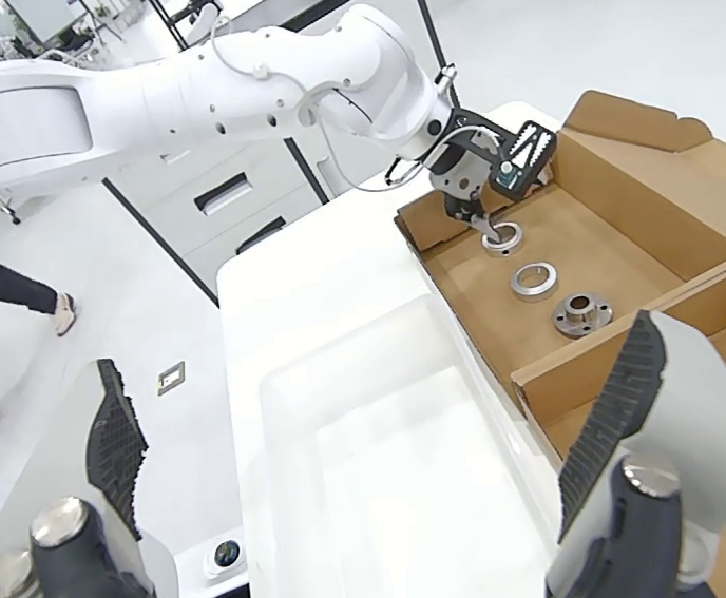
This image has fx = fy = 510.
Query: Of the two, the surface at column 402, row 431 and the surface at column 159, row 178, which is closest to the camera?
(a) the surface at column 159, row 178 (b) the surface at column 402, row 431
Result: b
Query: Could you estimate how far the surface at column 4, row 368 is from the camera?
(a) 2.48m (b) 1.34m
Result: a
Query: How far does the camera sit from the surface at column 681, row 161?
(a) 1.06m (b) 0.62m
Result: b
Query: depth of the flanged hub located at column 578, row 312
(a) 0.26m (b) 0.48m (c) 0.89m
Result: b
Query: Less than 4.3m between the lens and the surface at column 38, row 272?
(a) Yes (b) No
Result: a
Query: Distance from camera to the surface at column 56, row 370: does it exceed 1m?
(a) No (b) Yes
Result: b
Query: Depth to the surface at column 67, row 21, please.
(a) 13.79m (b) 4.63m (c) 23.79m (d) 7.99m
Result: b
